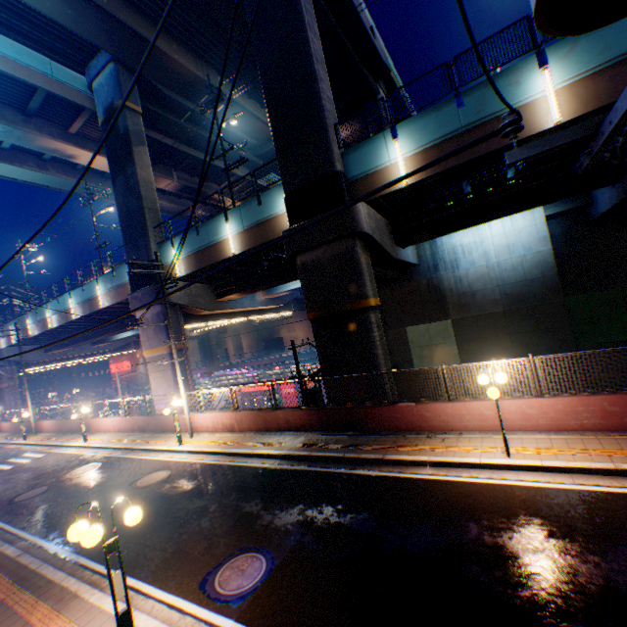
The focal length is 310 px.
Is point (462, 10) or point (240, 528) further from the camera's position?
point (240, 528)

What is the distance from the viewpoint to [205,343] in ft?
209

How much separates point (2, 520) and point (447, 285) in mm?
24097

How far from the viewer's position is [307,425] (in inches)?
532

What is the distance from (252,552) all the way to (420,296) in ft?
59.4

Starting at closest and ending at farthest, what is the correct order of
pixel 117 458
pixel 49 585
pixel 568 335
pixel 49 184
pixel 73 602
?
pixel 73 602 < pixel 49 585 < pixel 117 458 < pixel 568 335 < pixel 49 184

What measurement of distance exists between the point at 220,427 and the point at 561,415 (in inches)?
562

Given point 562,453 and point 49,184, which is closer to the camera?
point 562,453

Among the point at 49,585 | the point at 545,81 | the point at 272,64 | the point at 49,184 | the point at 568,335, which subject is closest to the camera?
the point at 49,585

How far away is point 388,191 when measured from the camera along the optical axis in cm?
1334

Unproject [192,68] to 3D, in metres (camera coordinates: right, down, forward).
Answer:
(-8.79, -17.83, 22.78)

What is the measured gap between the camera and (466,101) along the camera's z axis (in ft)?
38.1

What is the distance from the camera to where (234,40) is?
898 inches

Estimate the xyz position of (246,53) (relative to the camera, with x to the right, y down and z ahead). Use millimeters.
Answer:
(-5051, -19575, 23594)

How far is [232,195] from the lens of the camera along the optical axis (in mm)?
18516

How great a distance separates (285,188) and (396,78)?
85.4 feet

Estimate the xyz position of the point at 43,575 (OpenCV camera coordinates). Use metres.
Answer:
(-6.39, 6.21, 7.43)

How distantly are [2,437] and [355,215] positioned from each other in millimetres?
39063

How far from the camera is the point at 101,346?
4572 cm

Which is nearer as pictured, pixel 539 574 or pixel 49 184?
pixel 539 574

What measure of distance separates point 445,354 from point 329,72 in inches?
923

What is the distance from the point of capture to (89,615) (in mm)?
5914

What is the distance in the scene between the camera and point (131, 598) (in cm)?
640
